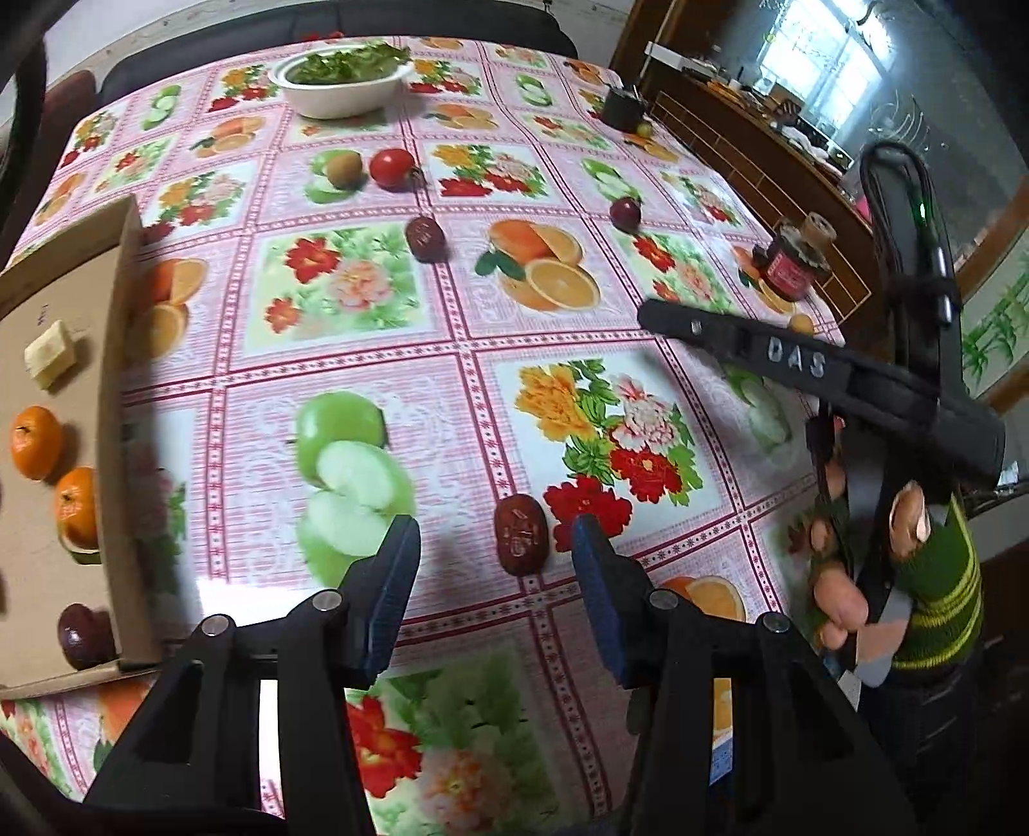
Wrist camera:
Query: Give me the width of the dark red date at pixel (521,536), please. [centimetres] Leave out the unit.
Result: 1.9
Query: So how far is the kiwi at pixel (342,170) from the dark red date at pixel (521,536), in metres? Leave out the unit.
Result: 0.261
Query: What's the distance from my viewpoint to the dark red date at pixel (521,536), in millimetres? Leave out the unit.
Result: 137
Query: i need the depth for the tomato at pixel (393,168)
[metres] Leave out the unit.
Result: 0.225
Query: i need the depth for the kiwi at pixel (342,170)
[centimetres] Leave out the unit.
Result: 22.3
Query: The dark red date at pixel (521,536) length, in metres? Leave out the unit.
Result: 0.031
